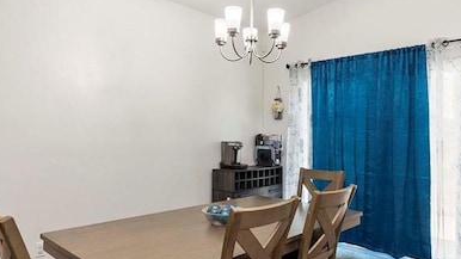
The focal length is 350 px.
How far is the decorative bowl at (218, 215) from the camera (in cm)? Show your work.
Edge pixels: (202, 209), (233, 208)
Real size ≈ 18.8 cm
Apparent size = √((233 − 202)² + (209 − 208)²) = 31 px
Distance from the camera = focal length × real size / apparent size = 350 × 18.8 / 31 = 212.3 cm
